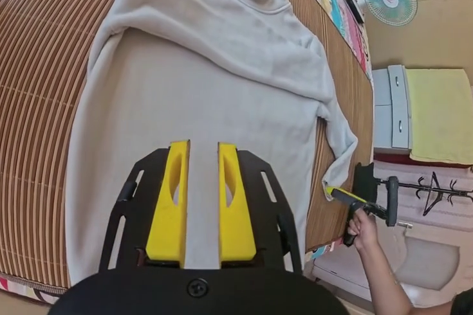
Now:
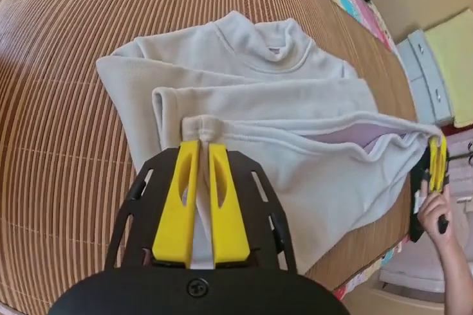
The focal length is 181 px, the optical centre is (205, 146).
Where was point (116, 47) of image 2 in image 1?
out of view
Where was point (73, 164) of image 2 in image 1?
[26, 100]
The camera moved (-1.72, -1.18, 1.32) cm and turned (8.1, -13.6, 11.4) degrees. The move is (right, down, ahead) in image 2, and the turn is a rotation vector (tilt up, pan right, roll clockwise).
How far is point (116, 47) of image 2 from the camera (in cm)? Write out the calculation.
Match in image 1: out of view, so can't triangulate
Depth by eye ≈ 20.3 cm
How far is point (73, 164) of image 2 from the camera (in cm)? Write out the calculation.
Match in image 1: (26, 100)
Lens distortion: too large to triangulate
Depth by eye ≈ 17.2 cm
